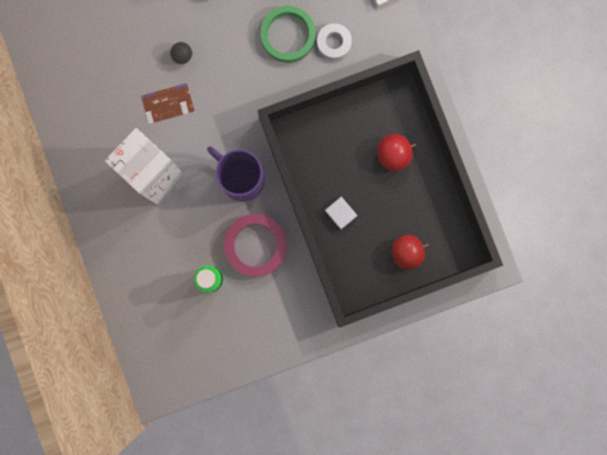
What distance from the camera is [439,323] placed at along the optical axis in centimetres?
243.1

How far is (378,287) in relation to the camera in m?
1.690

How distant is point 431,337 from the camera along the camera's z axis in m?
2.428

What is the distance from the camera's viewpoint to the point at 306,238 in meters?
1.622

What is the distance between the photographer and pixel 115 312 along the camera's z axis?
5.532ft

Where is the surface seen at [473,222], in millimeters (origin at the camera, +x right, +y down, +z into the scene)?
(298, -9, 1662)

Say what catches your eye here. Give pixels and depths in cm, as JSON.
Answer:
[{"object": "bottle", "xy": [209, 279], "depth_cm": 158.8}]

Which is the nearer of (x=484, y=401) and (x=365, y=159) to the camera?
(x=365, y=159)

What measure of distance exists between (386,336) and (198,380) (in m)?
0.847

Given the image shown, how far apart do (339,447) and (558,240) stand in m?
0.775

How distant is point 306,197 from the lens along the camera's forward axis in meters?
1.699

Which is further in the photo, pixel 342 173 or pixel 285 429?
pixel 285 429

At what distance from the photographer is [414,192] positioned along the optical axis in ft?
5.581

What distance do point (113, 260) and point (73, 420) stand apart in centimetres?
47.3

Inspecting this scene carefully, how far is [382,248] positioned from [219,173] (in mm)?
320

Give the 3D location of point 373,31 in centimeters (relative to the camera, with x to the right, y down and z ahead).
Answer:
(12.7, -35.6, 172.3)

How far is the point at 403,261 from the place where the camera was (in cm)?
164.0
